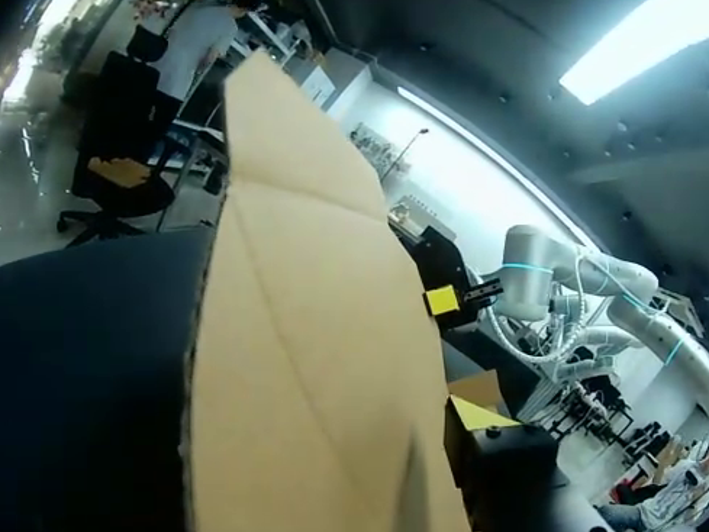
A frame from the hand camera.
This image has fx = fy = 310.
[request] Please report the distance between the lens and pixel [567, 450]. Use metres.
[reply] approximately 2.405 metres
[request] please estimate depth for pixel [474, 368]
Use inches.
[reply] approximately 26.7 inches
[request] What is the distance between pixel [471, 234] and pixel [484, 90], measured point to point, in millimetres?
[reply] approximately 2389 millimetres
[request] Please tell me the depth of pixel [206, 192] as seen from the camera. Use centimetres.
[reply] approximately 296.2 centimetres
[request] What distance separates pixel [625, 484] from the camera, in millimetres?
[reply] approximately 1216 millimetres
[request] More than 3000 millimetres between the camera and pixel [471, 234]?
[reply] yes
